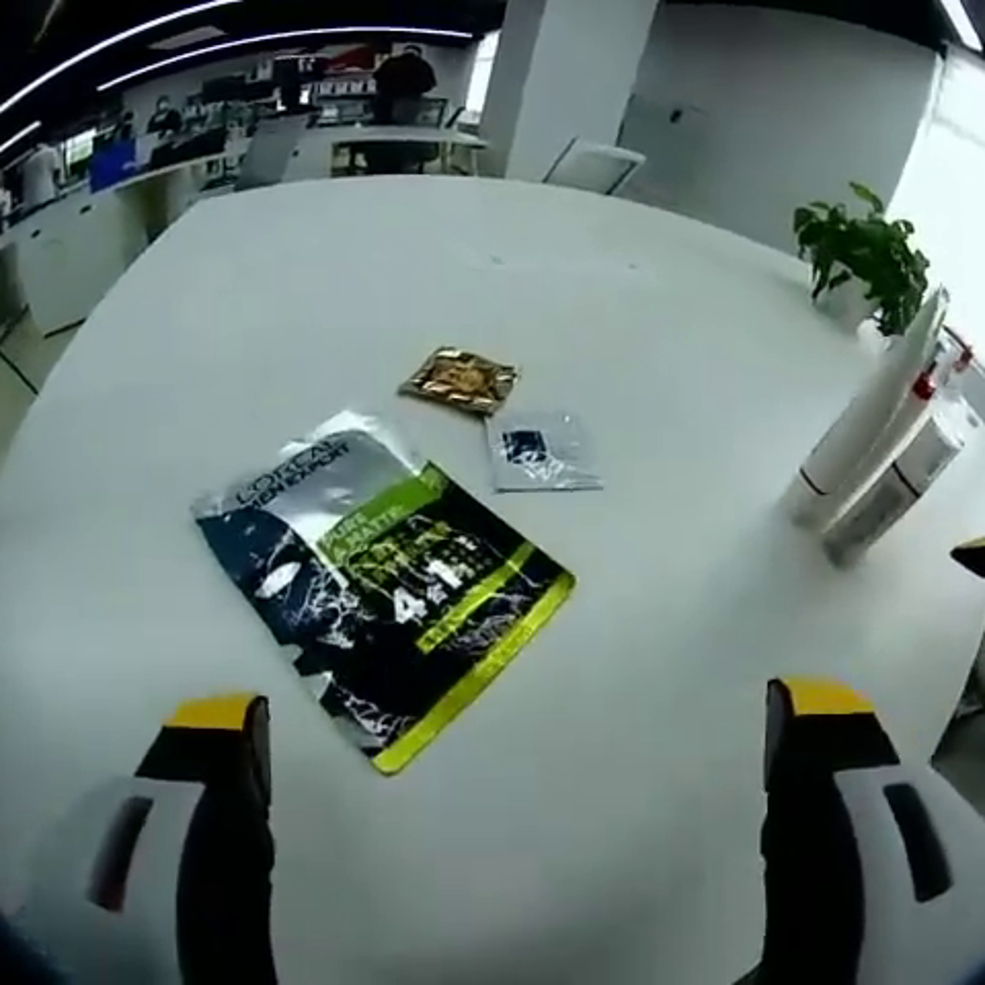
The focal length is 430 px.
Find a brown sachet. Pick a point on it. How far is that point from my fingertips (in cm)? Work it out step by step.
Where the fingertips would meet: at (505, 657), depth ≈ 12.4 cm
Brown sachet: at (460, 378), depth ≈ 28.0 cm
Ahead = object depth − fingertip depth = 28.0 − 12.4 = 15.6 cm
Right of the fingertips ≈ -3.3 cm
Down from the fingertips ≈ -12.5 cm
Distance = √(ahead² + right² + down²) = √(15.6² + (-3.3)² + (-12.5)²) = 20.3 cm
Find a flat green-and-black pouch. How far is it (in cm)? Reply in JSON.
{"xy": [386, 585], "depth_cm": 17.7}
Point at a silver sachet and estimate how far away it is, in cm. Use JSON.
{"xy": [542, 452], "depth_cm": 25.0}
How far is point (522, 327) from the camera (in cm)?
34.4
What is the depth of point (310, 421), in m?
0.233
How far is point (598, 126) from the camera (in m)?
2.046
